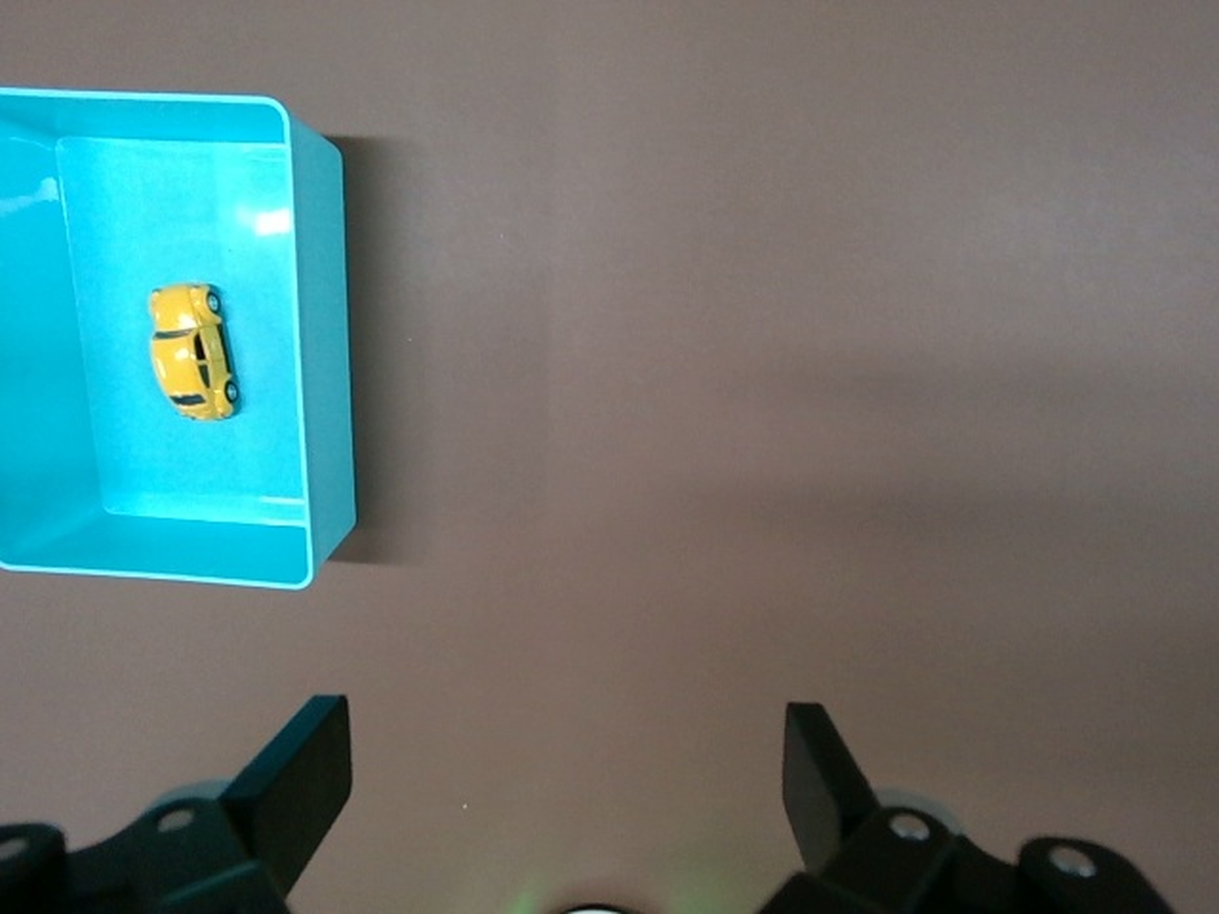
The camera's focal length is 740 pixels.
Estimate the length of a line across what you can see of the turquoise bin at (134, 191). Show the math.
Actual size: about 32.6 cm
Edge pixels: (177, 96), (177, 577)
Apparent size = 577 - 96 = 481 px
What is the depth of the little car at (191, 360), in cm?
55.6
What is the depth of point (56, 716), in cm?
67.4
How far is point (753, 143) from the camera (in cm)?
52.5
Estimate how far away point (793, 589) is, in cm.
60.3
